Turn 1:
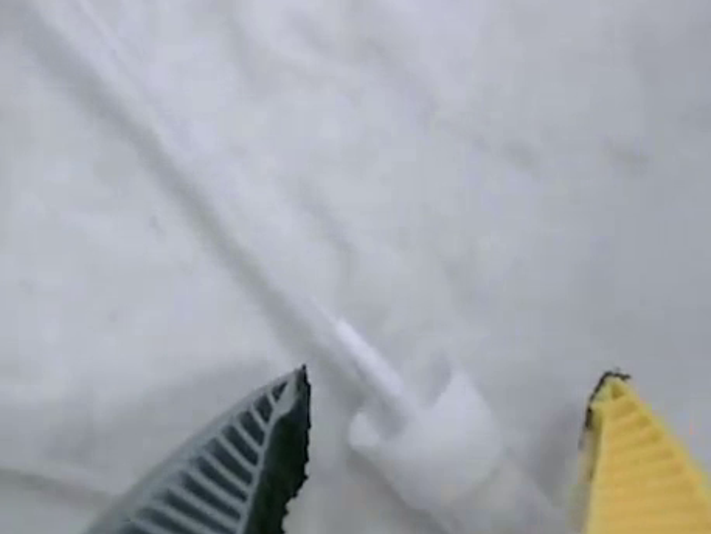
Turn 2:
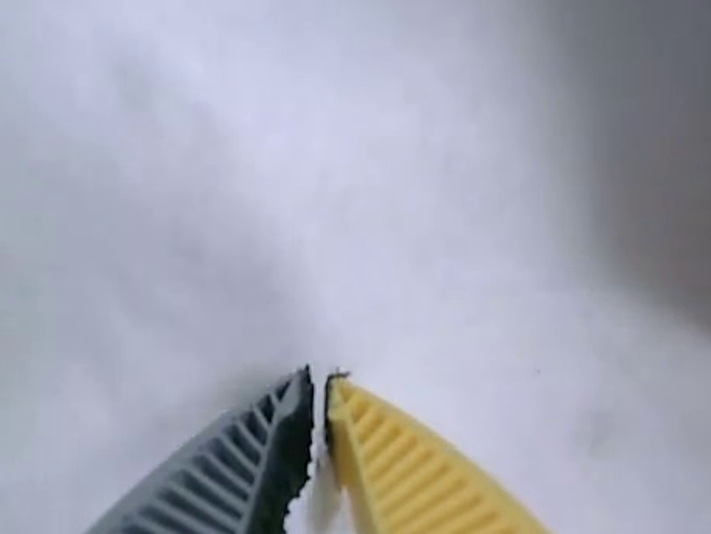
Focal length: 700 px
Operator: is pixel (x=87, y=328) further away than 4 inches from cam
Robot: yes
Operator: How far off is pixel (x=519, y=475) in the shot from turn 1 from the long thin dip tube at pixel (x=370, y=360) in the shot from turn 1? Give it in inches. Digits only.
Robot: 1.4
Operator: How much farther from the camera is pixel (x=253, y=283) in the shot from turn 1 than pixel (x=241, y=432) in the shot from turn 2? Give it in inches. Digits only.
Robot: 1.0
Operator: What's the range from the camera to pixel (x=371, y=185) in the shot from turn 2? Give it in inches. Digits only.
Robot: 5.2
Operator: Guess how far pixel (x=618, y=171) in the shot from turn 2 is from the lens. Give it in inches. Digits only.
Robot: 5.1
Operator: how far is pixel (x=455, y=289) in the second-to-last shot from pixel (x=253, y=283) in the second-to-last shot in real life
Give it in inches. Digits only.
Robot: 1.6
